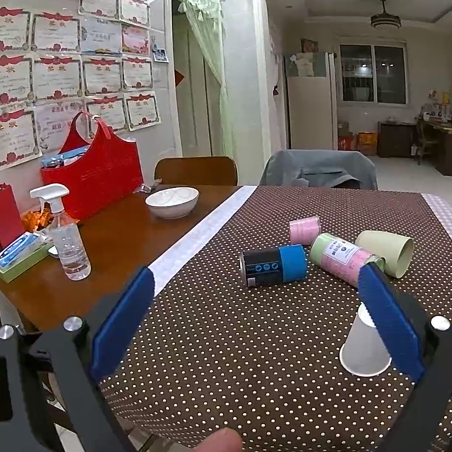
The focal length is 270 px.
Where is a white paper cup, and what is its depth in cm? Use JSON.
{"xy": [365, 355], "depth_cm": 25.9}
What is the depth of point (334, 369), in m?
0.28
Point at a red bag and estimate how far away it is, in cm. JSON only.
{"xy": [107, 173], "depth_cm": 90.8}
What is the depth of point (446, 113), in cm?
394.6
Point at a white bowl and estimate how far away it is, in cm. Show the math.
Position in the image: (159, 205)
Opposite edges: (149, 207), (198, 198)
Size in the image = √((198 − 149)² + (207 − 198)²) = 50 px
True size ≈ 15.0 cm
Distance = focal length × true size ÷ size in the image = 270 × 15.0 ÷ 50 = 81.0 cm
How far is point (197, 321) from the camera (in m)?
0.39
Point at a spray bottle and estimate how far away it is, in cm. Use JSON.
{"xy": [64, 233], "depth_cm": 46.4}
